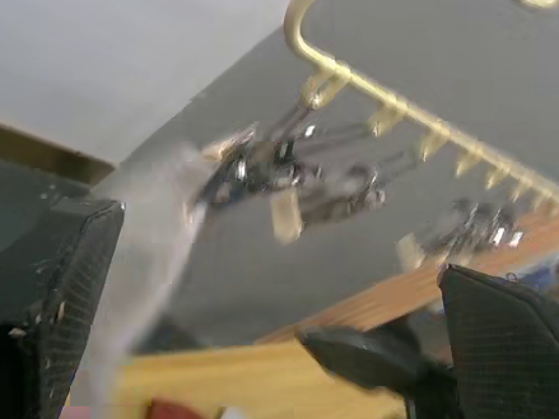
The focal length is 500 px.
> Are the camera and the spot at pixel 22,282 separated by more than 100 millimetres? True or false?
false
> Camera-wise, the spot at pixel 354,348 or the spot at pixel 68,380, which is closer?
the spot at pixel 68,380
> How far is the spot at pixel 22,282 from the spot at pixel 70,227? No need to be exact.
15 millimetres
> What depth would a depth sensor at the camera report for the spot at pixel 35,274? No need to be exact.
62 millimetres
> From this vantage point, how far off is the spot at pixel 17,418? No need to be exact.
61 millimetres
